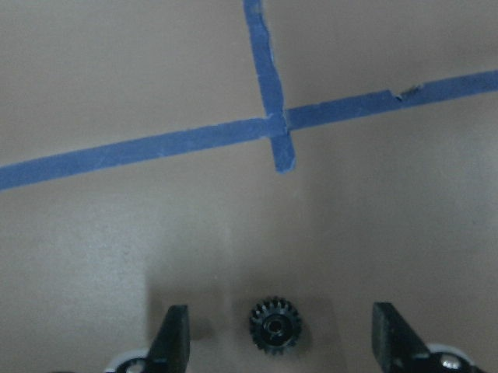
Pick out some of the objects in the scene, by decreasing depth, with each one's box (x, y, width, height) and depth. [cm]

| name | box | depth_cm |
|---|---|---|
| blue tape | [286, 71, 212, 60] | 16.2 |
| blue tape | [244, 0, 52, 173] | 16.2 |
| black gear | [250, 297, 52, 58] | 15.6 |
| blue tape | [0, 118, 279, 72] | 15.4 |

